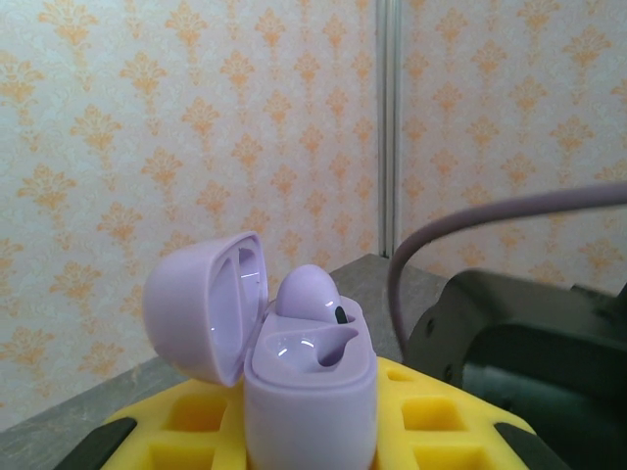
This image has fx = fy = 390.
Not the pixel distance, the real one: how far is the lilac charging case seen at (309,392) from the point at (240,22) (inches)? 25 in
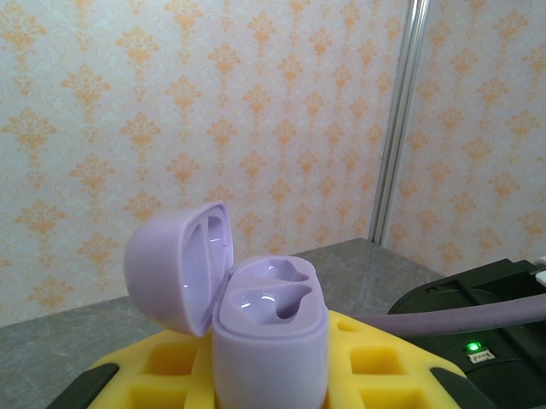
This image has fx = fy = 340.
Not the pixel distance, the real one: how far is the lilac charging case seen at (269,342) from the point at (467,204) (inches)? 33 in
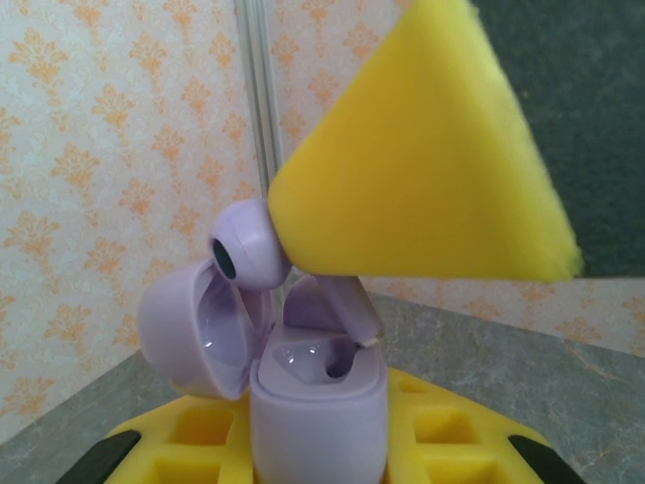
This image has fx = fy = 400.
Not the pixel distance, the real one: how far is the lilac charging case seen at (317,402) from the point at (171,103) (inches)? 25 in
